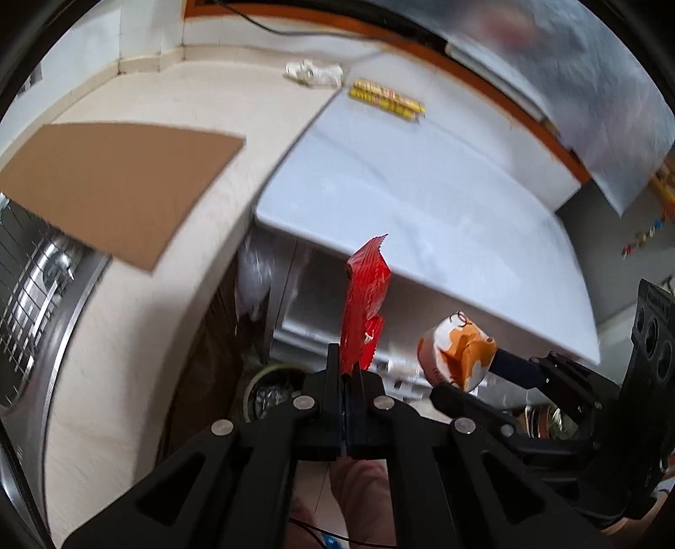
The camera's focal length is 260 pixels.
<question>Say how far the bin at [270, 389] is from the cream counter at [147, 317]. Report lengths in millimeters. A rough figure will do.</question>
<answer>639</answer>
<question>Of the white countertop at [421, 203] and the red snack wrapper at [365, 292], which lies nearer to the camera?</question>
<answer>red snack wrapper</answer>
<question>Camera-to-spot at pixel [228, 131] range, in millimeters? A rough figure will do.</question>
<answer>240</answer>
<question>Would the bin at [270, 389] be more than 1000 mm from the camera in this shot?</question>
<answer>no</answer>
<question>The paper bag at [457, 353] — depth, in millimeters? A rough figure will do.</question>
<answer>134</answer>
